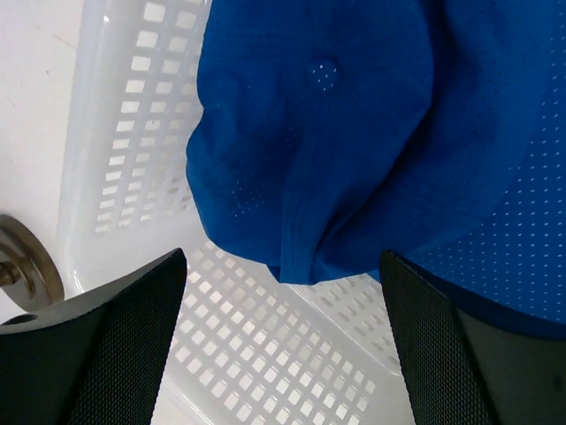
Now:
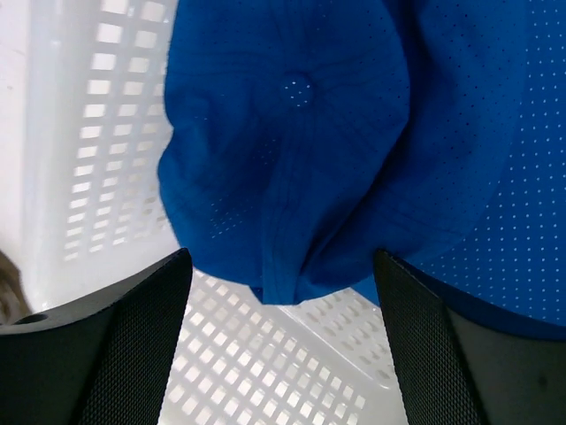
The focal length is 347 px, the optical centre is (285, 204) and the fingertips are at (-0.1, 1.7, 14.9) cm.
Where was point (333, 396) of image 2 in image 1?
[344, 379]
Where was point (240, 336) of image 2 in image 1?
[257, 316]
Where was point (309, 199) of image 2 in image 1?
[331, 178]
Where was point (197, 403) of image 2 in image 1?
[213, 376]
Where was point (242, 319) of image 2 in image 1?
[259, 300]
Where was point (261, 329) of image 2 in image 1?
[276, 311]
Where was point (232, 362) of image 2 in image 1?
[247, 340]
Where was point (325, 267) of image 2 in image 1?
[342, 248]
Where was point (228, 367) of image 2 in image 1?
[244, 345]
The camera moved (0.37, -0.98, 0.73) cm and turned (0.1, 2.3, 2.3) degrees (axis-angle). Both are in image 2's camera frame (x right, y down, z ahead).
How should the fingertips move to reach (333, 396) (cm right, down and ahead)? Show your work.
Match in image 1: (344, 379)
Lens distortion: small
Corrected for the turn = (344, 379) rotated by (-0.1, -2.3, -2.3) degrees = (337, 376)
Parallax in y = 376 − 396 = -20 px
Pixels from centre = 376 − 204 = 172 px
Depth = (focal length × move down − pixels from centre × move ahead) ÷ parallax = (347 × (-0.98) − 172 × 0.73) ÷ (-20) = (-340.06 − 125.56) ÷ (-20) = -465.62 ÷ (-20) = 23.3 cm
Right of the camera ≈ 3.3 cm
Down from the camera ≈ 13.2 cm
Offset = (right, down, depth) − fingertips = (3.3, 13.2, 23.3) − (-0.1, 1.7, 14.9) = (3.4, 11.5, 8.4) cm
Is that point where the fingertips would close? no
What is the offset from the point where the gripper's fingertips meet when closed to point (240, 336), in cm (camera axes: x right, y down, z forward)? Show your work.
Match in image 1: (257, 316)
Lens distortion: small
Corrected for the turn = (257, 316) rotated by (-0.1, -2.3, -2.3) degrees = (247, 318)
Parallax in y = 318 − 336 = -18 px
Pixels from centre = 318 − 204 = 114 px
Depth = (focal length × move down − pixels from centre × move ahead) ÷ parallax = (347 × (-0.98) − 114 × 0.73) ÷ (-18) = (-340.06 − 83.22) ÷ (-18) = -423.28 ÷ (-18) = 23.5 cm
Right of the camera = (x − centre x) × depth ÷ focal length = (240 − 285) × 23.5 ÷ 347 = -3.0 cm
Down from the camera = (y − centre y) × depth ÷ focal length = (336 − 204) × 23.5 ÷ 347 = 8.9 cm
Offset = (right, down, depth) − fingertips = (-3.0, 8.9, 23.5) − (-0.1, 1.7, 14.9) = (-2.9, 7.2, 8.6) cm
Is that point where the fingertips would close? no
